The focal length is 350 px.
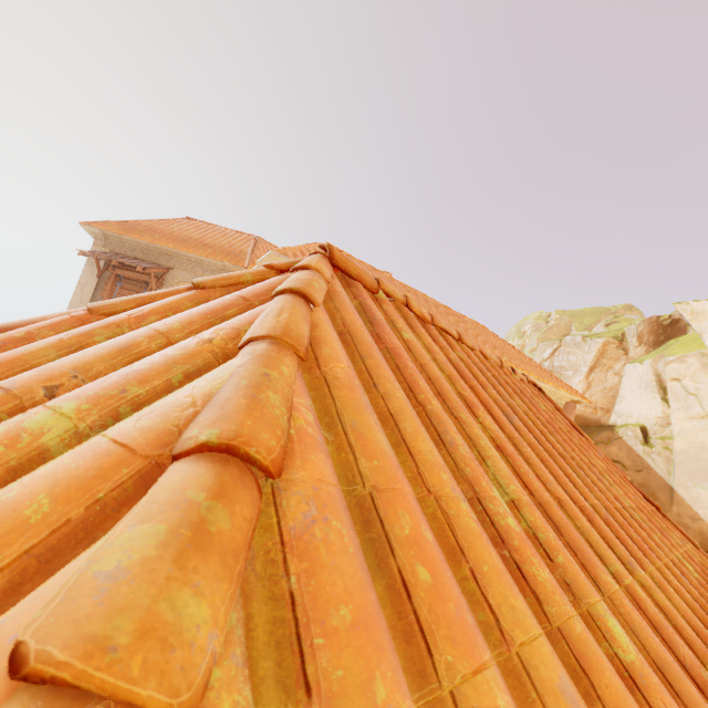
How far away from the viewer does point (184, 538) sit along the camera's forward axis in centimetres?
45

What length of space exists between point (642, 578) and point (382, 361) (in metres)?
1.57

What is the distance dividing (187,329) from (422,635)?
1084mm

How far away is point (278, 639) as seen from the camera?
1.65 feet

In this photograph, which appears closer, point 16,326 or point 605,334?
point 16,326

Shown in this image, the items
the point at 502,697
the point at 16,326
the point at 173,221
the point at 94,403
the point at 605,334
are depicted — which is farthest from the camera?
the point at 605,334

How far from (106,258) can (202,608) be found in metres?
14.4

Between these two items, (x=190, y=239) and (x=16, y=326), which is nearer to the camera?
(x=16, y=326)

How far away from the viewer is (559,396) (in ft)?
38.4

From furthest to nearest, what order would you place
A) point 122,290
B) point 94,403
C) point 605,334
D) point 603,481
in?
1. point 605,334
2. point 122,290
3. point 603,481
4. point 94,403

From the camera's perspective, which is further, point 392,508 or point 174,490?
point 392,508

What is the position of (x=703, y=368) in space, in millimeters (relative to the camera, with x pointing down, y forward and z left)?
(568, 13461, -13272)

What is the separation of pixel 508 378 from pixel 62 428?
3.18m

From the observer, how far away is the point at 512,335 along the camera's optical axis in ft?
153

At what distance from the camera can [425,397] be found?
1480 millimetres

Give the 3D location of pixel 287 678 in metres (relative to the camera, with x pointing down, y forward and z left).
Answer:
(0.43, 0.47, 0.09)

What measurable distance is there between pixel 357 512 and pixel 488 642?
392 mm

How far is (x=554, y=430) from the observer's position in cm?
297

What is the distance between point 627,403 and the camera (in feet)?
54.9

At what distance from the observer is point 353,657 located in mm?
504

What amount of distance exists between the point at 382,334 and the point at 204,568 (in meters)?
1.40

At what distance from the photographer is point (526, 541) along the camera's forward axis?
1107 millimetres

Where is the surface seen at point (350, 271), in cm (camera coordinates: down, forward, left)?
(-48, 208, 2)
